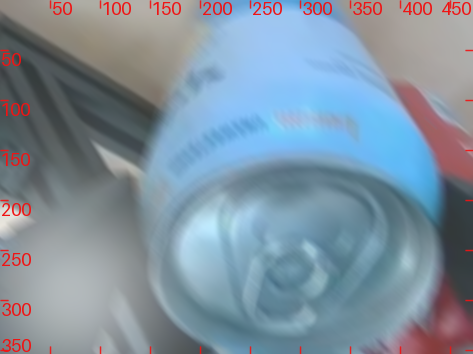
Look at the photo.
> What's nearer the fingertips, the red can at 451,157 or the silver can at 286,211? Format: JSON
{"answer": "silver can"}
